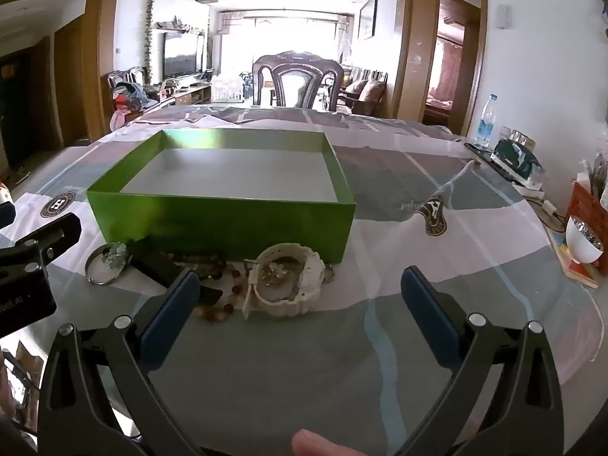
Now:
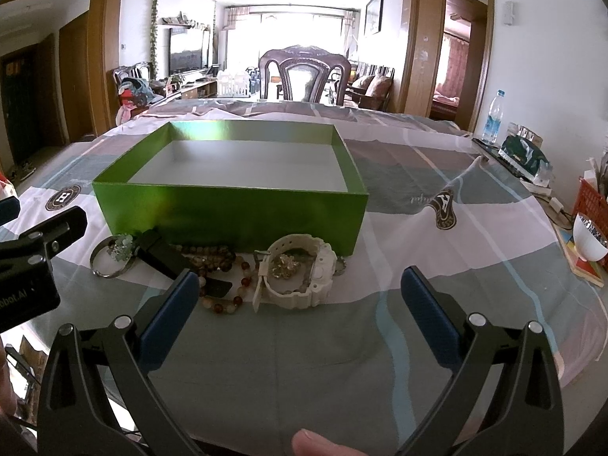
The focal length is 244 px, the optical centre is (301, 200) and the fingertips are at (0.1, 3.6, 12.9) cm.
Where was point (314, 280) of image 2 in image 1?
[302, 288]
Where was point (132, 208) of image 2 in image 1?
[125, 217]
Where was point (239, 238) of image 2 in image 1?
[229, 246]
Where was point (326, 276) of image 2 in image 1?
[314, 284]
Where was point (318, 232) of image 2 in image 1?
[306, 241]
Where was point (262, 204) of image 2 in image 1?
[252, 213]
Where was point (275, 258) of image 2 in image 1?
[265, 267]
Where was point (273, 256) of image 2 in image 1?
[262, 265]
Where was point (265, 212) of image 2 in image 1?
[254, 222]
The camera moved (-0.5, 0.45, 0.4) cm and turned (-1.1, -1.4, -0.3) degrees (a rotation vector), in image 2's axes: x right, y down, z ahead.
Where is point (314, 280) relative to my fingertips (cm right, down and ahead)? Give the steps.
In image 1: (302, 288)
Lens distortion: small
Without the rotation = (302, 288) rotated by (1.1, 1.4, 0.3) degrees = (307, 283)
Disparity in x = 307 - 314 = -7 px, too small to triangulate
Depth by eye ≈ 17.8 cm
Right of the camera ≈ 1.0 cm
Down from the camera ≈ 6.1 cm
From the fingertips = (right, down, depth) - fingertips = (1.0, 6.1, 17.8) - (0.1, 3.6, 12.9) = (0.9, 2.5, 4.9) cm
Between the fingers? no
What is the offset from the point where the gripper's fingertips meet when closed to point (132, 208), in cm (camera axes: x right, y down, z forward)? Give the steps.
In image 1: (125, 217)
Lens distortion: too large to triangulate
Depth by eye ≈ 19.9 cm
Right of the camera ≈ -16.7 cm
Down from the camera ≈ 0.8 cm
From the fingertips = (right, down, depth) - fingertips = (-16.7, 0.8, 19.9) - (0.1, 3.6, 12.9) = (-16.8, -2.8, 7.0) cm
Between the fingers? no
